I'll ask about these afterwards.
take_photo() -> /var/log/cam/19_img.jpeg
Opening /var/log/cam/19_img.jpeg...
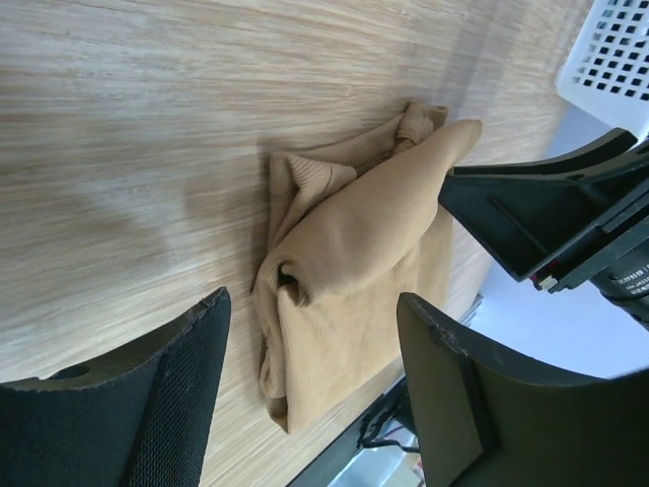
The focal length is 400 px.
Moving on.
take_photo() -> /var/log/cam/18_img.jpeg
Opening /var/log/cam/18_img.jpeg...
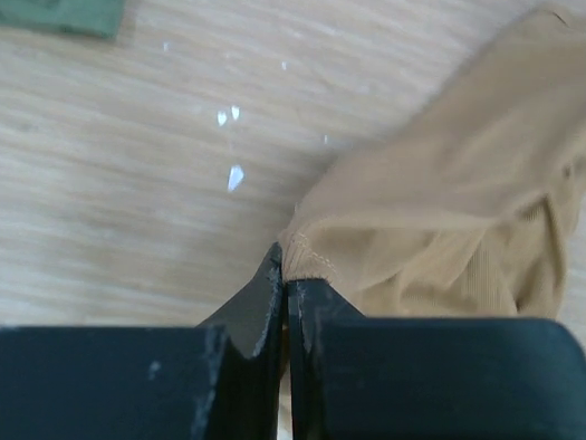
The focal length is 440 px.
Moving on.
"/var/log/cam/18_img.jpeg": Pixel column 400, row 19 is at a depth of 0.338m.
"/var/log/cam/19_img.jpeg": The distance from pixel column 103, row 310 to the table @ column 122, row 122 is 0.068m.
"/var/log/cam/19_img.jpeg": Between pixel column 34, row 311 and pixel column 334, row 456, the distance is 0.453m.
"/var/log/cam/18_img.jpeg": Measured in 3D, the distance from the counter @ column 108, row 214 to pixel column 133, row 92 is 0.080m.
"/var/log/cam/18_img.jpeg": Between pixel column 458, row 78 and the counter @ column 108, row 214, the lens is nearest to the counter @ column 108, row 214.
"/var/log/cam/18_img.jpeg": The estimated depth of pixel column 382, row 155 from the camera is 0.305m.
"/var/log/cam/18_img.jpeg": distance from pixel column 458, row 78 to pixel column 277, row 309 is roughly 0.314m
